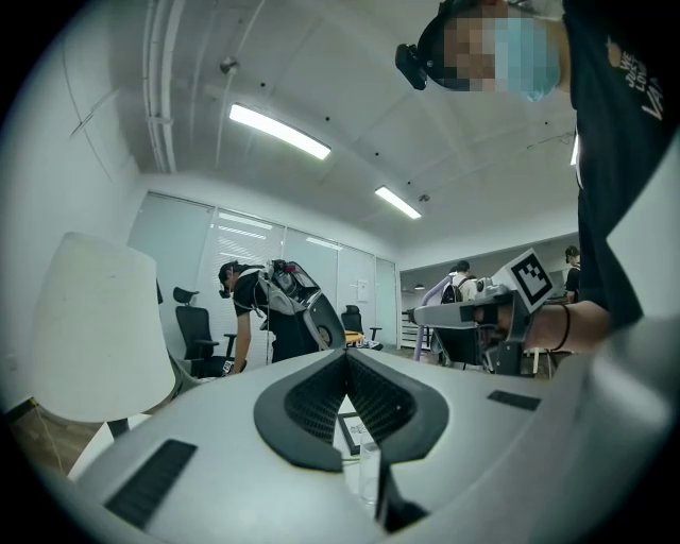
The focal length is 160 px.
1. Estimate the distance between the camera and the point at (x=340, y=273).
around 9.8 feet
2. How much distance separates the camera from the point at (x=355, y=301)?
around 10.1 feet
3. Work out whether the point at (x=233, y=341) or the point at (x=423, y=274) is the more distant one.
the point at (x=423, y=274)
4. Estimate depth: the point at (x=308, y=128).
around 6.0 feet
5. How much is the distance from the point at (x=425, y=282) to the point at (x=233, y=341)?
around 18.3 feet
